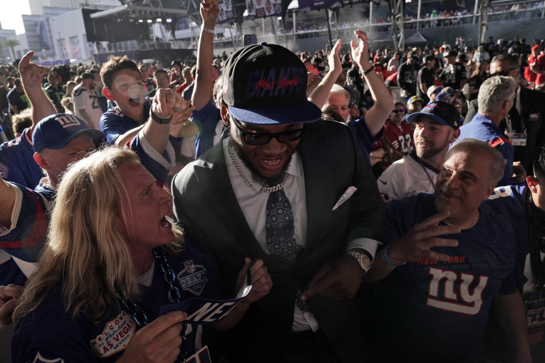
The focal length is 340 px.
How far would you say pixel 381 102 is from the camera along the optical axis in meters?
2.57

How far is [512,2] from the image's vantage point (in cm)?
2080

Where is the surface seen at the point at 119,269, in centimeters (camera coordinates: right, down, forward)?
(-58, 33, 130)

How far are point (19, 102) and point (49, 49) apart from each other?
3270 inches

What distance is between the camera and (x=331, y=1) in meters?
17.1

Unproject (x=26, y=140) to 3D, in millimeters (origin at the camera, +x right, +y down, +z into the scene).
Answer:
(-2087, -350, 2898)

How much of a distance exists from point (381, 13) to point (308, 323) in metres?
43.7

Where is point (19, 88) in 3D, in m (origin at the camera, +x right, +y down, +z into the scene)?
(-5.38, -1.97, 7.23)

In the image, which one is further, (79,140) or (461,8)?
(461,8)

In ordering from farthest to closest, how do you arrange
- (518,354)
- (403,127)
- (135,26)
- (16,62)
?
(135,26)
(16,62)
(403,127)
(518,354)

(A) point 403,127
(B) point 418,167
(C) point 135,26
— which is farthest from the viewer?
(C) point 135,26

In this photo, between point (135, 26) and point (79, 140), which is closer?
point (79, 140)

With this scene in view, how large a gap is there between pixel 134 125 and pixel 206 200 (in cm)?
179

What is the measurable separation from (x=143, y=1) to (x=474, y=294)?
37.3 metres

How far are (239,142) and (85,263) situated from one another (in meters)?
0.76

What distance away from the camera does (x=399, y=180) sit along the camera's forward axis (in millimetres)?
2500

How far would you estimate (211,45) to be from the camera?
8.79 feet

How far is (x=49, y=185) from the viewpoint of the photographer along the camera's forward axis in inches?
80.6

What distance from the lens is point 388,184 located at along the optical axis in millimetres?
2531

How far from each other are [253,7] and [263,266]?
20.1 metres

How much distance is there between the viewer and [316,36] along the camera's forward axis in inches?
1490

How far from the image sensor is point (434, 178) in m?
2.49

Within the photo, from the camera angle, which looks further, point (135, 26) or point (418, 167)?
point (135, 26)
